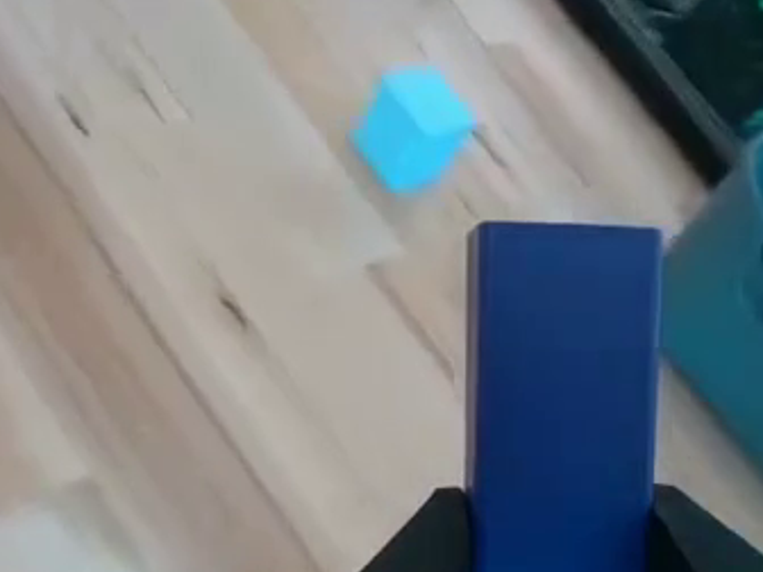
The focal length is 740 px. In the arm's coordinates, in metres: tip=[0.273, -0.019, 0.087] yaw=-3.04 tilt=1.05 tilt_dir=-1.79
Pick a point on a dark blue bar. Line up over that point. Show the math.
Dark blue bar: pixel (564, 530)
Spot straight below the gripper: (536, 523)
Error right in the picture ≈ -0.005 m (measured parallel to the ground, though from here the point appears right of the landing spot)
Error up in the picture ≈ -0.009 m
Picture right, in the arm's axes = (cos(yaw), sin(yaw)) = (cos(-3.04), sin(-3.04)) = (-0.995, -0.101)
Picture up, in the arm's axes = (-sin(yaw), cos(yaw)) = (0.101, -0.995)
Move = error right · picture right + error up · picture up = -0.005 · (-0.995, -0.101) + (-0.009) · (0.101, -0.995) = (0.004, 0.009) m
New position = tip + move = (0.273, -0.019) + (0.004, 0.009) = (0.277, -0.010) m
Distance to move = √(0.004² + 0.009²) = 0.010 m
Lined up to begin with (within 0.02 m)? 0.010 < 0.02, so yes
